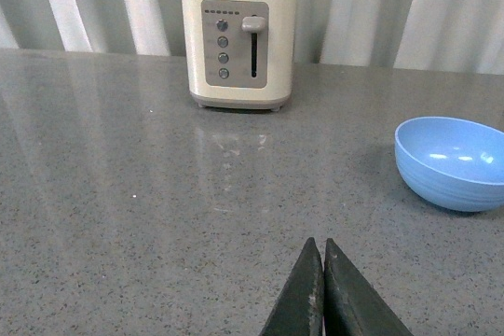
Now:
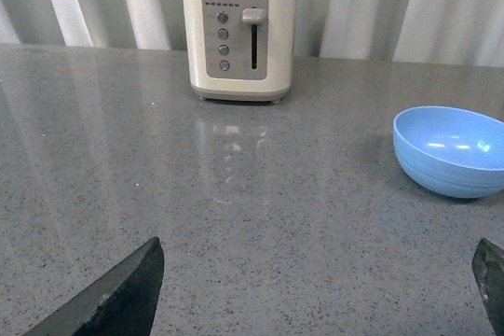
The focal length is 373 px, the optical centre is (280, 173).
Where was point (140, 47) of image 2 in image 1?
[139, 52]
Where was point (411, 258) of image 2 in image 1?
[413, 274]
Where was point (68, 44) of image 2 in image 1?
[67, 49]
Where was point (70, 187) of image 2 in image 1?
[65, 198]
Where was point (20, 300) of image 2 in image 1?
[11, 318]
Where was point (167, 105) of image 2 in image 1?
[165, 113]
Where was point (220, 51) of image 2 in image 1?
[219, 59]
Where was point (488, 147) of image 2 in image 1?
[491, 158]
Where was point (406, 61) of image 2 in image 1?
[407, 68]
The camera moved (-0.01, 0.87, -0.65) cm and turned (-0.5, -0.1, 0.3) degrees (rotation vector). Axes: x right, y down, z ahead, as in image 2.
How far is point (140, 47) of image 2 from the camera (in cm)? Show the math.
Same point in image 1: (139, 52)
Lens distortion: small
With the camera's turn undone = (139, 52) rotated by (0.5, 0.1, -0.3) degrees = (139, 49)
Disparity in y = 49 - 47 = 2 px, too small to triangulate
Depth: about 77.8 cm
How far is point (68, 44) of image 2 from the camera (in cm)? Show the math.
Same point in image 1: (67, 49)
Lens distortion: small
With the camera's turn undone = (67, 49) rotated by (0.5, 0.1, -0.3) degrees = (67, 47)
Disparity in y = 47 - 44 = 3 px, too small to triangulate
Depth: about 78.9 cm
